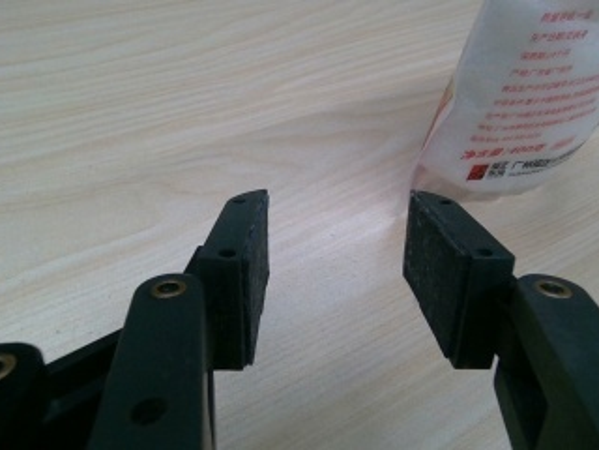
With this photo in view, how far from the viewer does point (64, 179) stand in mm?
180

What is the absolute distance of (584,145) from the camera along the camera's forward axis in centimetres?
22.5

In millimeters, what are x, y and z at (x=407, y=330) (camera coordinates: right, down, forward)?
(41, 40, 152)

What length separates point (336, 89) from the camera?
0.23 metres

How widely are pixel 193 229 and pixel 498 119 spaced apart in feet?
0.41

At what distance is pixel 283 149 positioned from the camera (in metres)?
0.20

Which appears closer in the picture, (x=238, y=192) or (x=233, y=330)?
(x=233, y=330)

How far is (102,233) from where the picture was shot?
0.17 meters

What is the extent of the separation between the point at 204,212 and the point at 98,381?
4.49 inches

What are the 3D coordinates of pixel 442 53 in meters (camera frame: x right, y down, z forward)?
(0.095, -0.114, 0.267)

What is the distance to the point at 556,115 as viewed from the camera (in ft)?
0.48

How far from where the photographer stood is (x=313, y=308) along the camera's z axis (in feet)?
0.51

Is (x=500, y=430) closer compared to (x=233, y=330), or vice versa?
(x=233, y=330)

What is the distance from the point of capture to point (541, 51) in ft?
0.40

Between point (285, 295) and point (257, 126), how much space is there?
0.314 feet

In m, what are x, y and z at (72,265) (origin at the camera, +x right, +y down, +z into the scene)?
(-0.087, 0.015, 0.157)

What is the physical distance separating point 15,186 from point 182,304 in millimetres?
150

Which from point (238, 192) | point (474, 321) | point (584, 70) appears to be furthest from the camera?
point (238, 192)

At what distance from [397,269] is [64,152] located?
0.16 meters

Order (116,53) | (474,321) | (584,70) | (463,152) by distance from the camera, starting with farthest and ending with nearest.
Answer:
(116,53), (463,152), (584,70), (474,321)

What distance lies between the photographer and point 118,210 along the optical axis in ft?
0.57

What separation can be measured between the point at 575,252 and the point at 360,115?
12.5 centimetres

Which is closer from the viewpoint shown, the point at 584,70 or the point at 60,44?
the point at 584,70
